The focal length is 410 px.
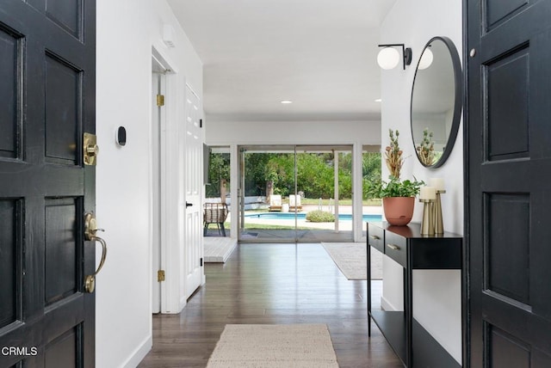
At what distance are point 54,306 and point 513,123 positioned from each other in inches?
54.0

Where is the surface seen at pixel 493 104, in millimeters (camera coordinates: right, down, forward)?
(681, -248, 1290)

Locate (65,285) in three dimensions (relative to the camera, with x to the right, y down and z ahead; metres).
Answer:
(-0.59, 0.29, 1.17)

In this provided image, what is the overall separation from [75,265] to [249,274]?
4.11 meters

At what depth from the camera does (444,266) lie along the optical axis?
2.02 meters

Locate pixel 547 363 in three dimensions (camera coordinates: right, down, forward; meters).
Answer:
(0.68, 0.45, 1.04)

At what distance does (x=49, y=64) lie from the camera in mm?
1066

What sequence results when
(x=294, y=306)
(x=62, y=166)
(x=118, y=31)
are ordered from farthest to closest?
(x=294, y=306), (x=118, y=31), (x=62, y=166)

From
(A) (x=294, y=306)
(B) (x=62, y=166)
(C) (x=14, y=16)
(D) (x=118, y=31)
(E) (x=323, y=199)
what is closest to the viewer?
(C) (x=14, y=16)

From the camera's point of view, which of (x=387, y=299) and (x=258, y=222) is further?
(x=258, y=222)

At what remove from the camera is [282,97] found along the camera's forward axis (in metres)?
6.51

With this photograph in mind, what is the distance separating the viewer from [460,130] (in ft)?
7.30

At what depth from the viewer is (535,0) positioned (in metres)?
1.08

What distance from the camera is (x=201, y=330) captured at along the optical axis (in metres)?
3.12

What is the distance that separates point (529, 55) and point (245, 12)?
8.82ft

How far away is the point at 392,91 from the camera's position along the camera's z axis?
348 cm

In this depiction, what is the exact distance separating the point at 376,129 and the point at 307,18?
17.8 feet

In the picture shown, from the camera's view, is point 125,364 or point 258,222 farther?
point 258,222

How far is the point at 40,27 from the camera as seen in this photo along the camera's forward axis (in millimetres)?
1010

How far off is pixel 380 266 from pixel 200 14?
13.1ft

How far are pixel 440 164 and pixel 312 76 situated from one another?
323cm

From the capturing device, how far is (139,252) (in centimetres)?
259

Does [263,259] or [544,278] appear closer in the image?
[544,278]
